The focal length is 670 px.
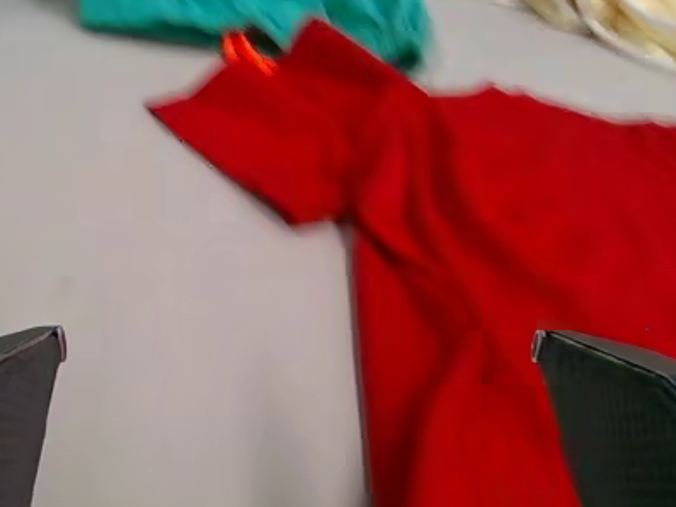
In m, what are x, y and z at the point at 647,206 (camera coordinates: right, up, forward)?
(0.172, 0.025, 0.395)

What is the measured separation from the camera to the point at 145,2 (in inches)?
16.94

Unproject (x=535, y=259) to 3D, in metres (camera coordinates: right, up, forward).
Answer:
(0.085, -0.003, 0.302)

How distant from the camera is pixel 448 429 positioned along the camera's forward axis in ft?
0.648

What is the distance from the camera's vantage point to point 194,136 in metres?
0.335

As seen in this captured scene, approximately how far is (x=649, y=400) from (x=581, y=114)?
465mm

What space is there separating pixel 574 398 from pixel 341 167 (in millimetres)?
247

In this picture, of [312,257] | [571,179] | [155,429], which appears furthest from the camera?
[571,179]

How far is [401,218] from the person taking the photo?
301mm

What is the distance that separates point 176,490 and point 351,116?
0.832ft

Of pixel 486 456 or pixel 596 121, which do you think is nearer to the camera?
pixel 486 456

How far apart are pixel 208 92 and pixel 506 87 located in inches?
10.05

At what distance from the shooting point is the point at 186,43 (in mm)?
448

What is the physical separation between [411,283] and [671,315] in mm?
118

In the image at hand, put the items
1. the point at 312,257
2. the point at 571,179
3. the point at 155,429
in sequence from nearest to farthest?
the point at 155,429 → the point at 312,257 → the point at 571,179

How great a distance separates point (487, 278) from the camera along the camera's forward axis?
0.283m

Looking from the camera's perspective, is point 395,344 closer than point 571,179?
Yes

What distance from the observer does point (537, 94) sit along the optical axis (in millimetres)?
531

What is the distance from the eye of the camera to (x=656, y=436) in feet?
0.248

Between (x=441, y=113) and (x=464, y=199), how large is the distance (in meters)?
0.075

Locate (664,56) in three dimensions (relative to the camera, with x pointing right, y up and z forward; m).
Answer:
(0.326, 0.196, 0.720)

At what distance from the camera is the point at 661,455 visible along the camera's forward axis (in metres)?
0.074
